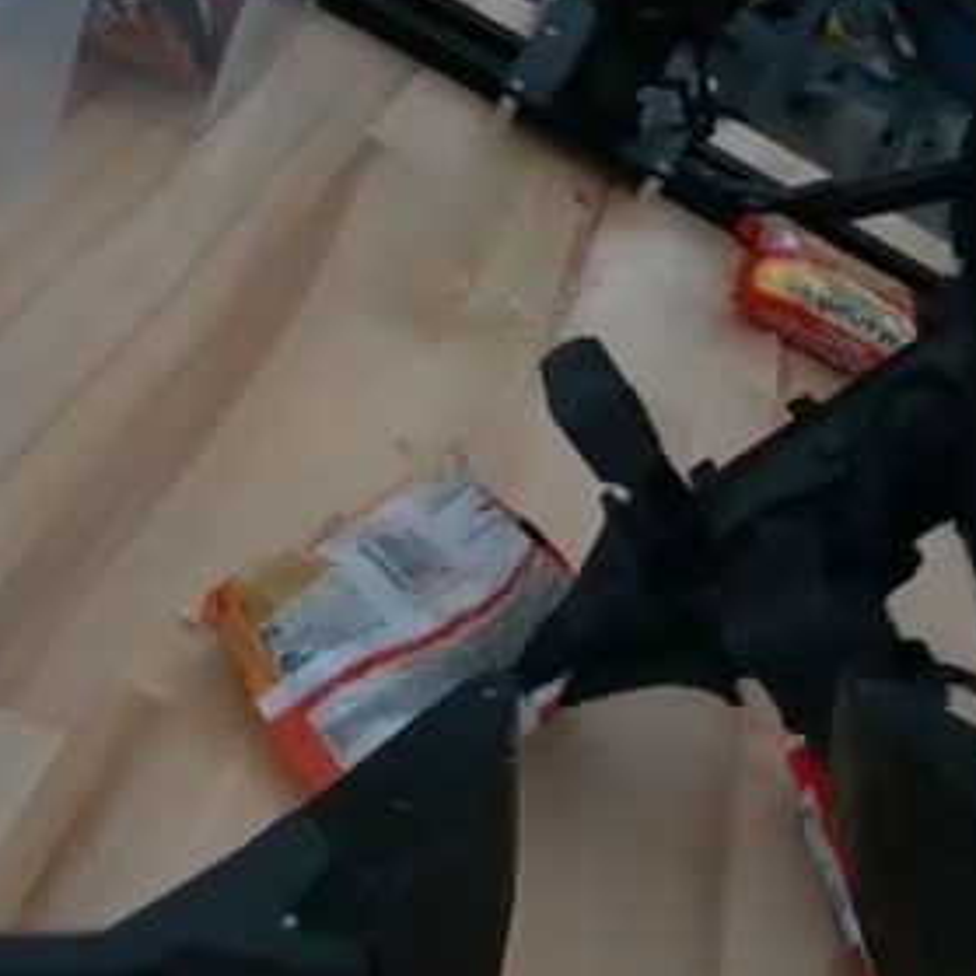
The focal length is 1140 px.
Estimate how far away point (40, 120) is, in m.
0.48
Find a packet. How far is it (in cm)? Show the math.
Position in the image: (379, 610)
Endpoints: (250, 700), (524, 517)
Size in pixels = √((524 - 250)² + (700 - 517)²) = 329 px
Physical size ≈ 12.1 cm
Depth = focal length × physical size / size in pixels = 1140 × 12.1 / 329 = 41.9 cm
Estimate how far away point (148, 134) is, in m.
0.55
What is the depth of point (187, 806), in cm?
35.0
